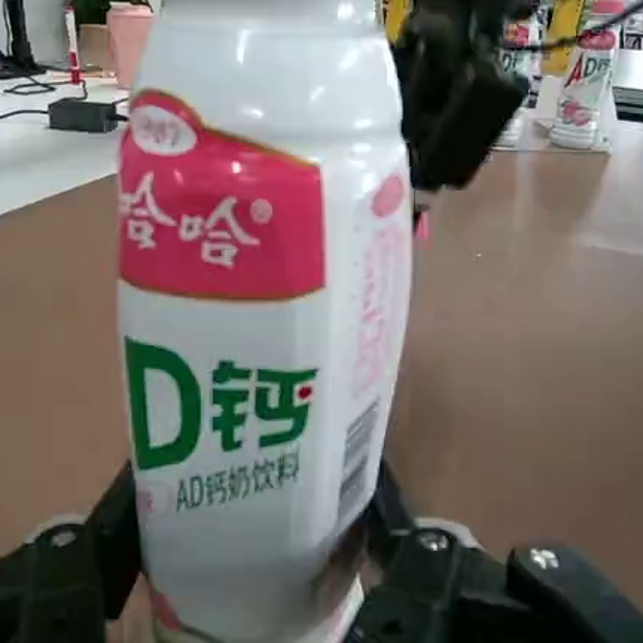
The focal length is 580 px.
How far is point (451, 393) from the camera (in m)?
0.298
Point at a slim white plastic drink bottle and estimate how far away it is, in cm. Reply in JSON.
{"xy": [265, 195], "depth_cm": 7.7}
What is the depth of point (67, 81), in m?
1.169
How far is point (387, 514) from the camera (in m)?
0.117
